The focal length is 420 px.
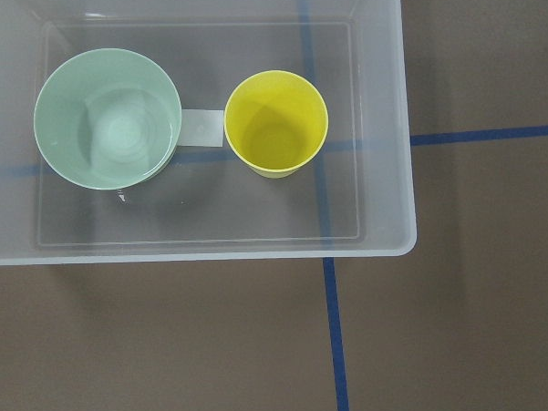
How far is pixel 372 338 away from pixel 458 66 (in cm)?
26.9

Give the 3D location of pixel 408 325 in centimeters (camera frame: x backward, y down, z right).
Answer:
(-37.7, 10.7, 11.9)

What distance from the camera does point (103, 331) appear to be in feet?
1.218

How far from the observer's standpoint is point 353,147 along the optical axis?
0.395 metres

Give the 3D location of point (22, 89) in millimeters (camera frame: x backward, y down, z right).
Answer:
(-373, -102, -221)

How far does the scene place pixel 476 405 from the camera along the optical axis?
0.370m

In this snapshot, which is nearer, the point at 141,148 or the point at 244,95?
the point at 244,95

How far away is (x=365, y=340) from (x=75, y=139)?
0.315 m

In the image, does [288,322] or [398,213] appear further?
[288,322]

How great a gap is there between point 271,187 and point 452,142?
176 millimetres

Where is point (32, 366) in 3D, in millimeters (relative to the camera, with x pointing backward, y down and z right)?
(-367, 140, -209)

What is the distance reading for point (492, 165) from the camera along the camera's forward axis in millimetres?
396

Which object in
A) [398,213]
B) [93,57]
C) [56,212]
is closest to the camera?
[398,213]

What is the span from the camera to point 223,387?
367 mm

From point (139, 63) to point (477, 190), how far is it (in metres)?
0.323

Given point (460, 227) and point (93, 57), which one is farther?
point (460, 227)

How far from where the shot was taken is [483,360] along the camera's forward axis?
14.74 inches

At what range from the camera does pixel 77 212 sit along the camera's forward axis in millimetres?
383

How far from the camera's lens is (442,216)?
389 millimetres

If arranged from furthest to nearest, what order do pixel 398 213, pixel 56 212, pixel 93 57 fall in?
pixel 56 212
pixel 93 57
pixel 398 213

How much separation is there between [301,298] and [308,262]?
3.2 centimetres

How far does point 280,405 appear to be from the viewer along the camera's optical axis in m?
0.367

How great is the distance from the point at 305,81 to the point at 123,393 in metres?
0.301
